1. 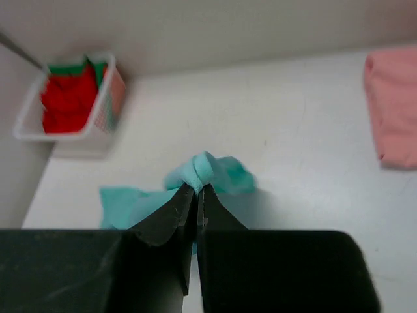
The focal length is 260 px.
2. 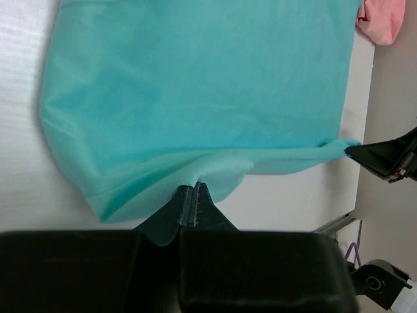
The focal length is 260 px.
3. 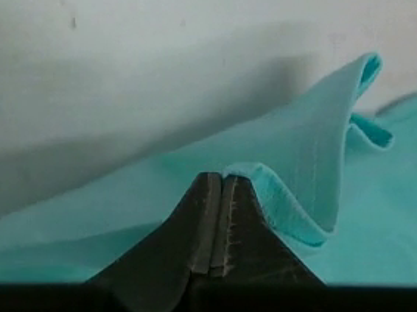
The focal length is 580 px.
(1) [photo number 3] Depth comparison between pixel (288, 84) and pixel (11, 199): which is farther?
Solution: pixel (288, 84)
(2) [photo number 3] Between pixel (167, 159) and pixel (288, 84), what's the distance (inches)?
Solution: 2.6 in
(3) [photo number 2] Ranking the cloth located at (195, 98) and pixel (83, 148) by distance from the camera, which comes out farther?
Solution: the cloth located at (195, 98)
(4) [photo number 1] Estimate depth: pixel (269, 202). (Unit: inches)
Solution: 19.0 in
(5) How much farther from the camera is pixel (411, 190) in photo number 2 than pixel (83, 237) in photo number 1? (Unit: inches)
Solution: 24.7 in
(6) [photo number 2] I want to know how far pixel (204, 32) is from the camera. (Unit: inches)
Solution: 9.4 in
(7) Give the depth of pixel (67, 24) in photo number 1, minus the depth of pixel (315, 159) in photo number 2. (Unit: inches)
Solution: 7.6 in
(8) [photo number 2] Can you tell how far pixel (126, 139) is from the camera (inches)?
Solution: 7.8 in
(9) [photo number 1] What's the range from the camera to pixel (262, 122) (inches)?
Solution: 21.8 in
